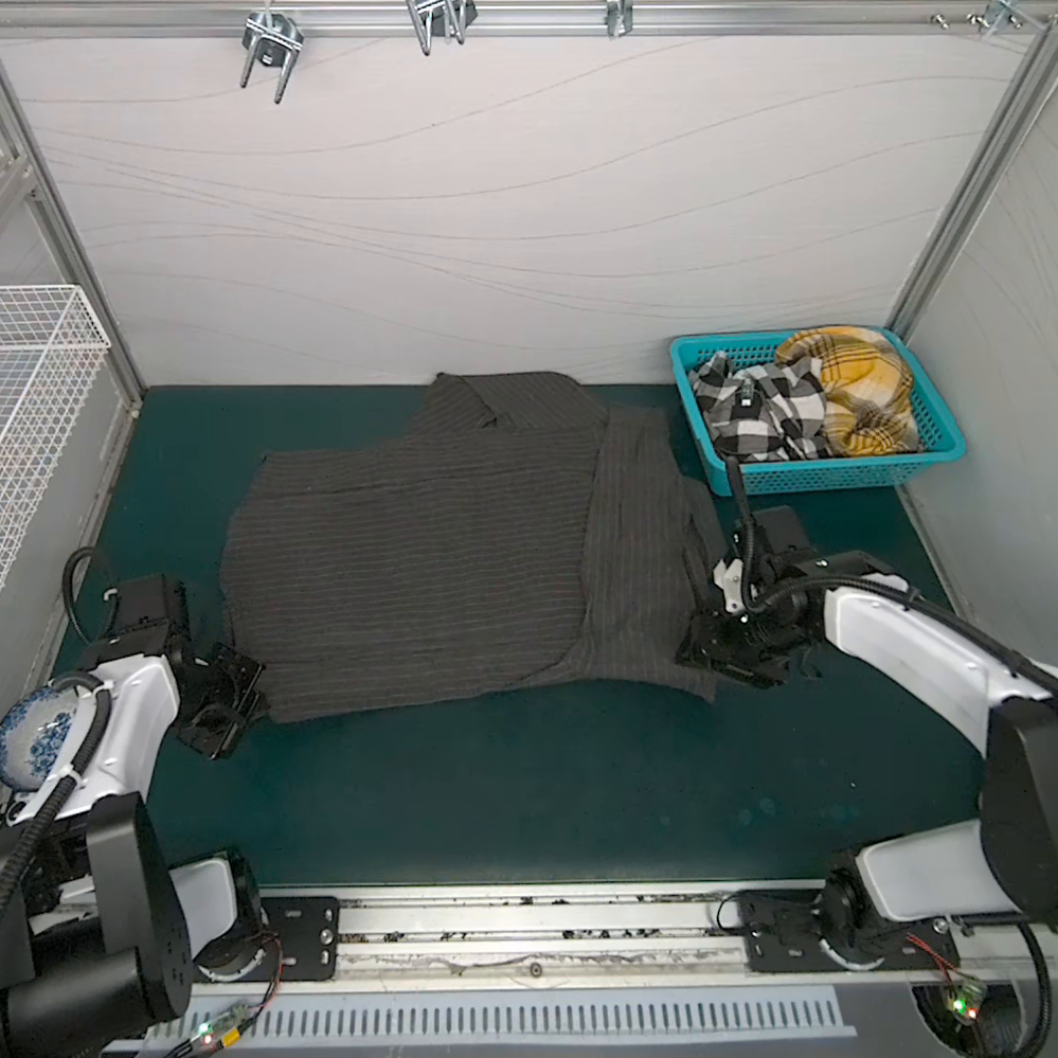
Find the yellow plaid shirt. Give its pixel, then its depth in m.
(871, 410), 1.088 m
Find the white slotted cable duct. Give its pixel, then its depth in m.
(499, 1015), 0.717 m
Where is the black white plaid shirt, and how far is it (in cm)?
(772, 413), 108.6 cm
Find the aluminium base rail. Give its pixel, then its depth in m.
(452, 940), 0.762 m
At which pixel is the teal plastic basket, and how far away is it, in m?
(773, 411), 1.086 m
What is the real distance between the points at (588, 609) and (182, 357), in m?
0.750
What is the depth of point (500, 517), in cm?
109.0
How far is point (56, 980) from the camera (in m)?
0.410
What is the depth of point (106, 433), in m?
1.216
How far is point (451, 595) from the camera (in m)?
1.012
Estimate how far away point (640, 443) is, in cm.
115.8
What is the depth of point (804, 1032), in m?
0.709
